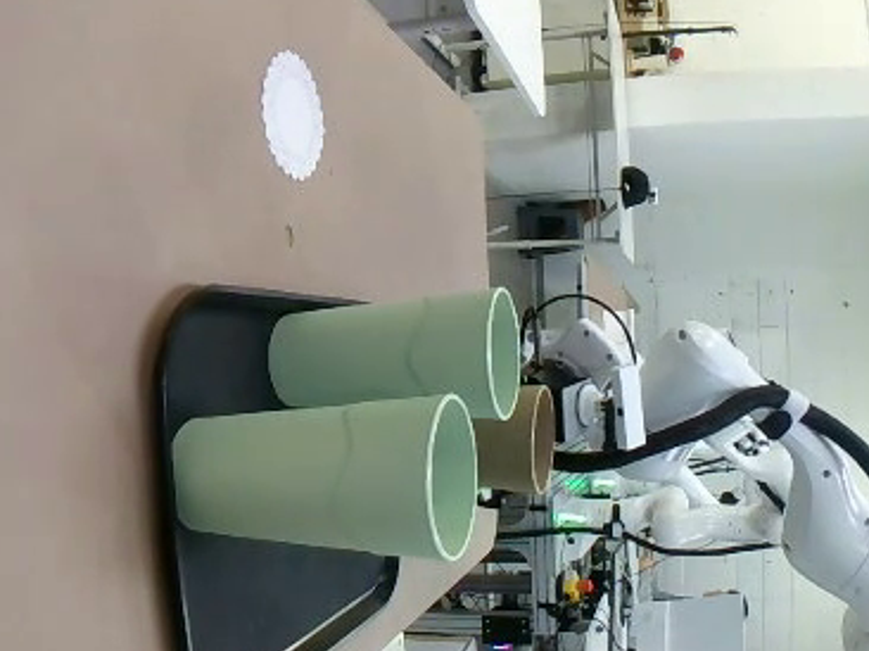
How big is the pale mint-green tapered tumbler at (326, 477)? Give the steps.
Physical size: about 16.9 cm
Opposite edges: (174, 477), (476, 477)
Size in the image = 476 - 174 = 302 px
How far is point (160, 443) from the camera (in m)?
0.44
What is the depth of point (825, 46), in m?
3.96
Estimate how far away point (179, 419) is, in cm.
45.9
